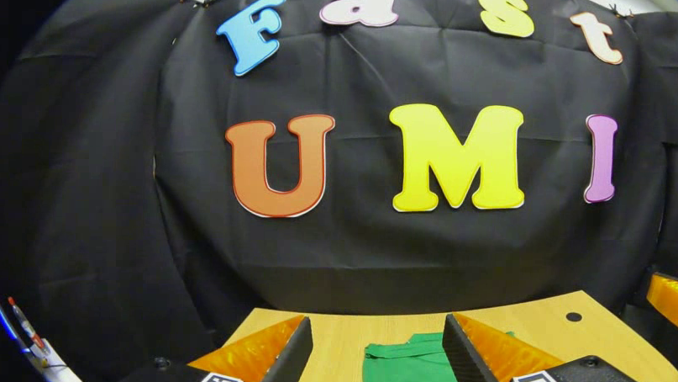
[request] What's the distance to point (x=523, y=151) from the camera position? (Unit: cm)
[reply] Around 56.7cm.
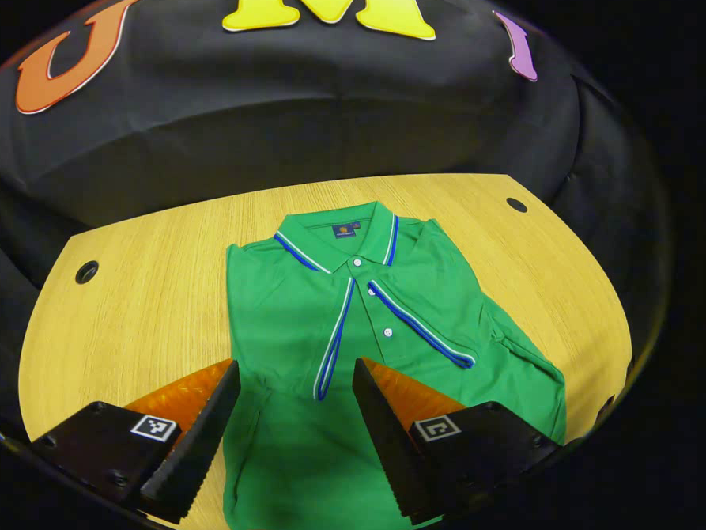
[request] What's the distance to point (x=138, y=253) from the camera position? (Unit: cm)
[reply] Around 28.8cm.
